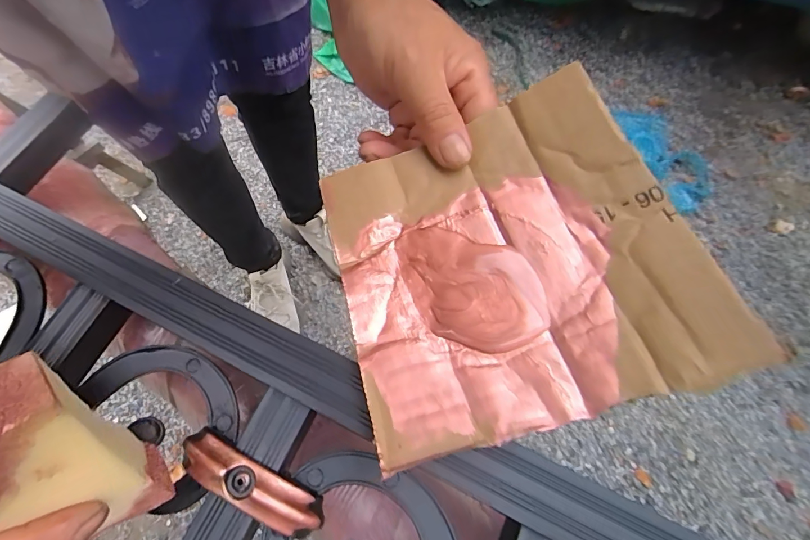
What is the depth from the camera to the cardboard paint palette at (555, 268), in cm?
19.6
